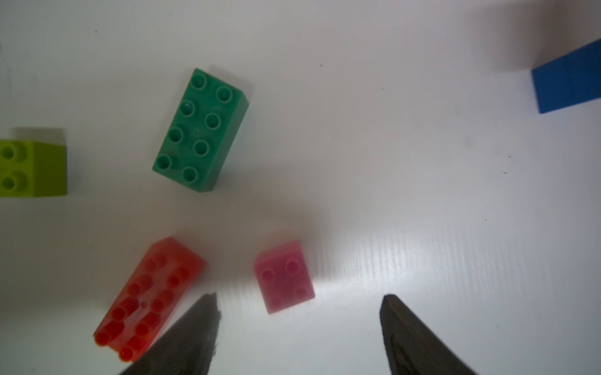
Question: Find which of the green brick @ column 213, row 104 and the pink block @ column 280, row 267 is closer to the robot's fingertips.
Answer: pink block

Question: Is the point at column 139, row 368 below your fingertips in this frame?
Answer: yes

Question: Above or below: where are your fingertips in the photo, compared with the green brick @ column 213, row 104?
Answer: below

